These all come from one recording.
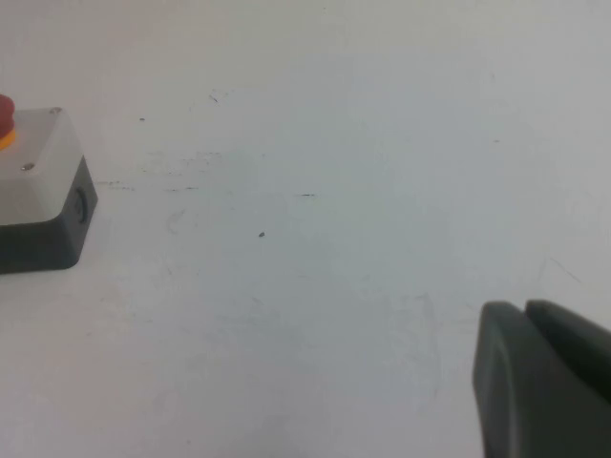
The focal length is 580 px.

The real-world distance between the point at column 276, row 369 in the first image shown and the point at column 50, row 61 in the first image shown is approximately 43.0cm.
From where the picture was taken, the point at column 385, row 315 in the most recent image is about 29.2cm away.
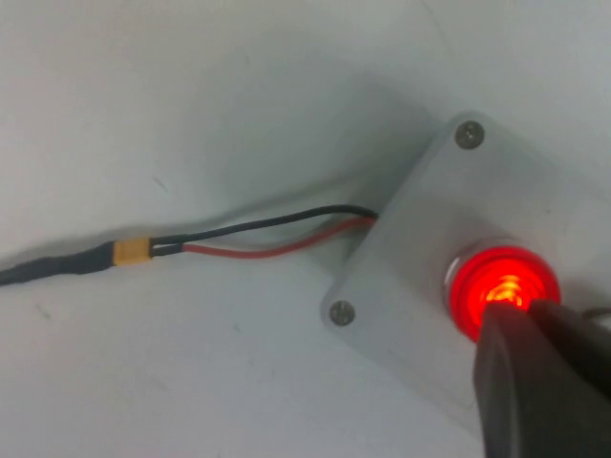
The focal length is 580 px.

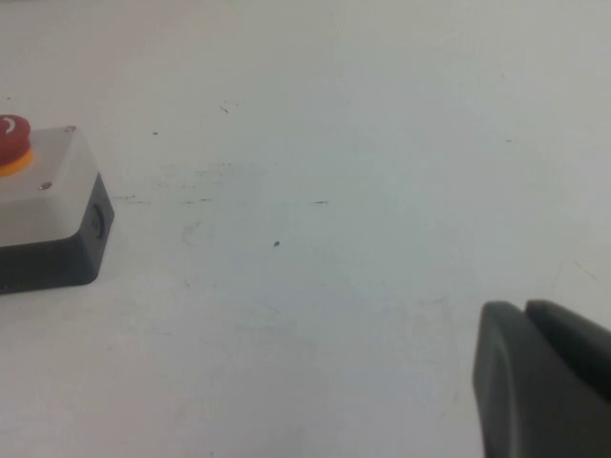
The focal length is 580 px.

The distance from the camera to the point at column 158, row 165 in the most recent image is 43.0cm.
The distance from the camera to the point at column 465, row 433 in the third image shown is 24.3cm.
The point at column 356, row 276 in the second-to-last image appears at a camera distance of 16.7cm.
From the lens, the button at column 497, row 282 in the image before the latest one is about 14.5cm away.
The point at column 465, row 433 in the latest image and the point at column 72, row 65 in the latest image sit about 52.3cm from each other.
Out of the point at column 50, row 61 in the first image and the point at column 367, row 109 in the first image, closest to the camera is the point at column 367, row 109 in the first image.
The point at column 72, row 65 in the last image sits 58.9cm from the camera.
